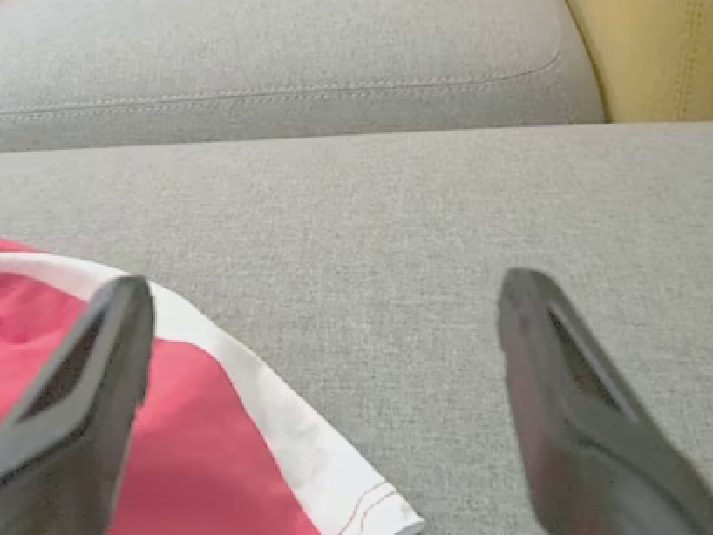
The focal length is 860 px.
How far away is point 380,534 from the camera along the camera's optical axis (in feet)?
0.838

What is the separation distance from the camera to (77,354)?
0.313 feet

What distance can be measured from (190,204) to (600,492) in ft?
1.220

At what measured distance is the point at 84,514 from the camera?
0.279 ft

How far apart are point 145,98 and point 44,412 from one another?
23.71 inches

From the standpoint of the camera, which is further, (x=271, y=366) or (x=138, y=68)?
(x=138, y=68)

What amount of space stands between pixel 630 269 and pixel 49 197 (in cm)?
29.7

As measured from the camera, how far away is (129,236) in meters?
0.407

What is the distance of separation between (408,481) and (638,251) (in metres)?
0.155

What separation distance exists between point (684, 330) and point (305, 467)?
15.3 cm

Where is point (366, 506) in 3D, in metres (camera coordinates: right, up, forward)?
(0.003, -0.072, 0.264)

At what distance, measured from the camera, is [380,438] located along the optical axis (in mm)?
295

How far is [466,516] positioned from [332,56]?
46.0cm

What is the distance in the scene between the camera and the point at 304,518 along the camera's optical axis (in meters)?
0.268

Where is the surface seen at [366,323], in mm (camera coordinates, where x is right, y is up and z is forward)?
(4, -22, 342)

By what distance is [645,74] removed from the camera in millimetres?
620

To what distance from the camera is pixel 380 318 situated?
34.3 centimetres

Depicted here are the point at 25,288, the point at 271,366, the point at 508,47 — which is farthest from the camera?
the point at 508,47

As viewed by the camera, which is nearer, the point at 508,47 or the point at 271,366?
the point at 271,366

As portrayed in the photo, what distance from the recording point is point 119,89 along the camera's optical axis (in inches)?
26.13

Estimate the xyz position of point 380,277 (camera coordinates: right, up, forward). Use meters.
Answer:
(0.010, -0.004, 0.364)

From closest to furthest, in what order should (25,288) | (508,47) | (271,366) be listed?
(25,288)
(271,366)
(508,47)
